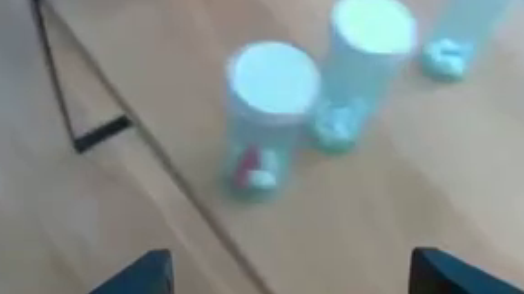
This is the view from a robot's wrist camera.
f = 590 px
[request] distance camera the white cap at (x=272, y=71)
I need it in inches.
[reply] In this image, the depth of the white cap at (x=272, y=71) is roughly 6.8 in.
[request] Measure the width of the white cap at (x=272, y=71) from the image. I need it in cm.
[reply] Side to side, the width of the white cap at (x=272, y=71) is about 2.6 cm.
